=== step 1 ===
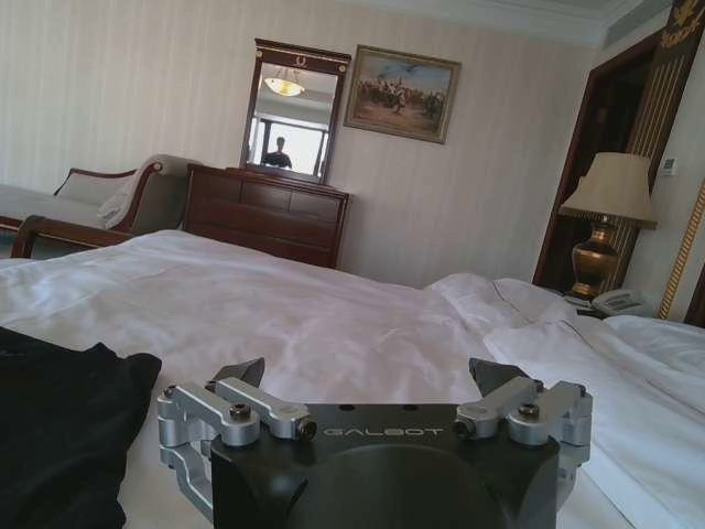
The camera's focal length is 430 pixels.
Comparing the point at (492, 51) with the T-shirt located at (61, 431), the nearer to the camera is the T-shirt located at (61, 431).
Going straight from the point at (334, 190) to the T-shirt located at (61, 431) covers 2.80 m.
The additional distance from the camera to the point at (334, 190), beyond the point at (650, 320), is 1.70 m.
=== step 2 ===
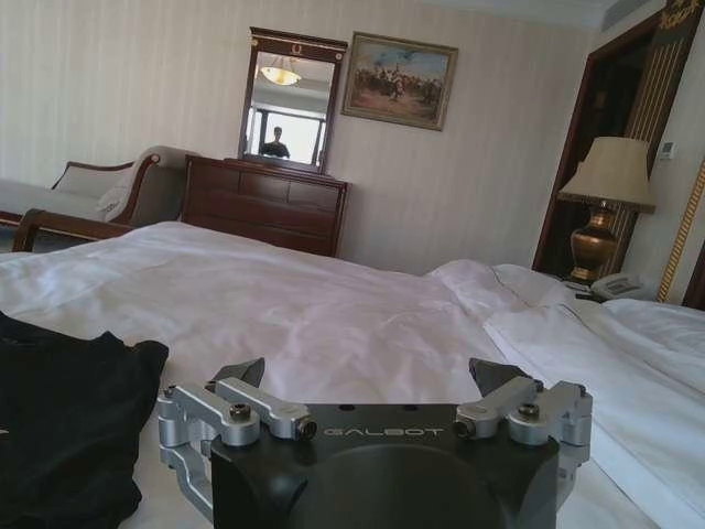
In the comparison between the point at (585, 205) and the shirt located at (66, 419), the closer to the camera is the shirt located at (66, 419).
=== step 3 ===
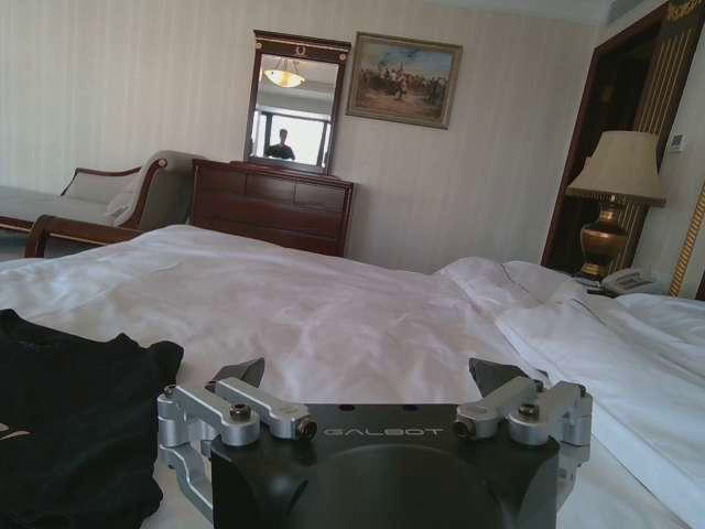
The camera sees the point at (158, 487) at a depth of 0.37 m.
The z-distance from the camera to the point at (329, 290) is 1.06 m.
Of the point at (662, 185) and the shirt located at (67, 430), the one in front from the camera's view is the shirt located at (67, 430).
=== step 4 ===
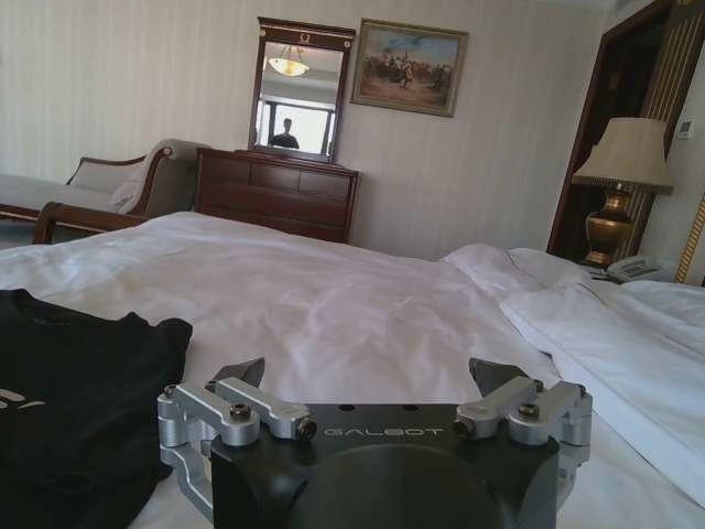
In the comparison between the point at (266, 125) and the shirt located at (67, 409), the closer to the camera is the shirt located at (67, 409).
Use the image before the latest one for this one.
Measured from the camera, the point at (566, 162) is 3.28 m away.
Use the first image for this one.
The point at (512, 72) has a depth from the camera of 3.24 m.
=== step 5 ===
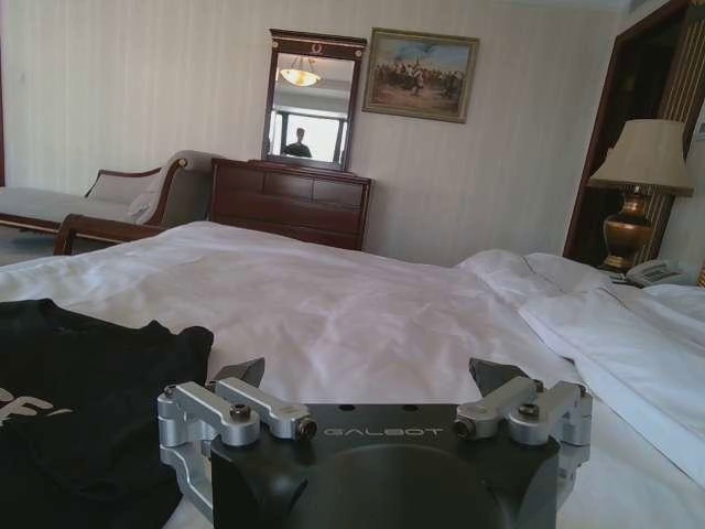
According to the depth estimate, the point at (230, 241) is 1.35 m from the camera.
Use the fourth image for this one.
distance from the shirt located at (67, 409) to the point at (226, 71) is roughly 3.50 m
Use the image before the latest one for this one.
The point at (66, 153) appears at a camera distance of 3.66 m.
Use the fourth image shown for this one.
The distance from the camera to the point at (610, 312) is 0.75 m.
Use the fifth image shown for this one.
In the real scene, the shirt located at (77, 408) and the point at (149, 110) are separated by 3.73 m, point to point.
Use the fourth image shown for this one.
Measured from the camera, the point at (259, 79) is 3.33 m away.
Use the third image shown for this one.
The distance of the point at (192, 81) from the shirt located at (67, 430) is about 3.57 m.
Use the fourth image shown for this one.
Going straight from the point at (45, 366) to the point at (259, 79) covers 3.27 m.
